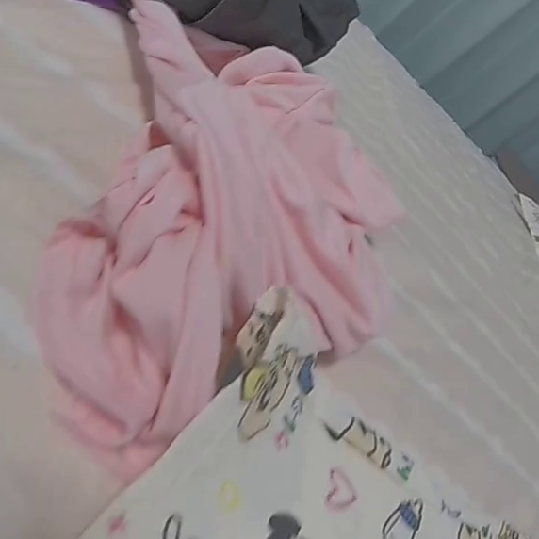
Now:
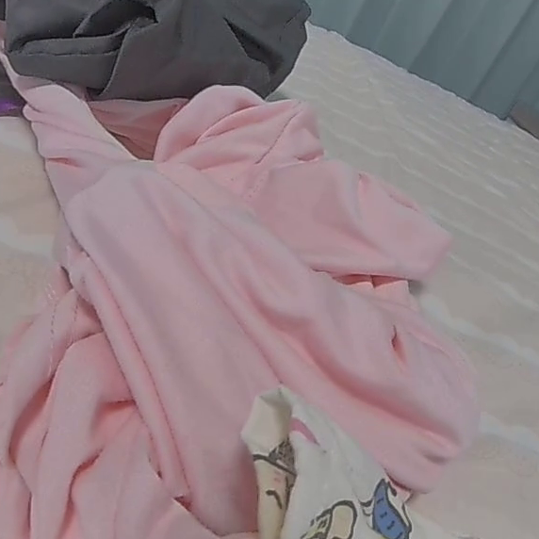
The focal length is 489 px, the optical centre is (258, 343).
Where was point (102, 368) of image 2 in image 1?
[186, 190]
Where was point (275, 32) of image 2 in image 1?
[327, 21]
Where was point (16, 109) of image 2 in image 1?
[120, 8]
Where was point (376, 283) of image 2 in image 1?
[345, 219]
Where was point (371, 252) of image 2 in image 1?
[347, 199]
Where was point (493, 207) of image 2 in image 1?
[447, 217]
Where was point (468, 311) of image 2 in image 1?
[400, 276]
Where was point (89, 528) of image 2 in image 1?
[165, 268]
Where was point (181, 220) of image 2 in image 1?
[247, 128]
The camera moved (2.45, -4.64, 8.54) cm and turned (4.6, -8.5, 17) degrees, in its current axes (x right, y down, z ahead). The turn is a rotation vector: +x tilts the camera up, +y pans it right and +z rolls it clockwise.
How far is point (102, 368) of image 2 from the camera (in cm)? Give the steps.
In image 1: (186, 190)
Lens distortion: small
Corrected for the turn = (186, 190) rotated by (-4.6, 8.5, -17) degrees = (224, 250)
Disparity in x = 224 − 102 = 122 px
Pixels from centre = 224 − 258 = -34 px
Depth = (focal length × move right − pixels from centre × move ahead) ÷ disparity = (489 × 2.45 − (-34) × 8.54) ÷ 122 = (1198.05 − (-290.36)) ÷ 122 = 1488.41 ÷ 122 = 12.2 cm
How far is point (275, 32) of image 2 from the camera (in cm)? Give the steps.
In image 1: (327, 21)
Lens distortion: too large to triangulate
Depth by eye ≈ 30.9 cm
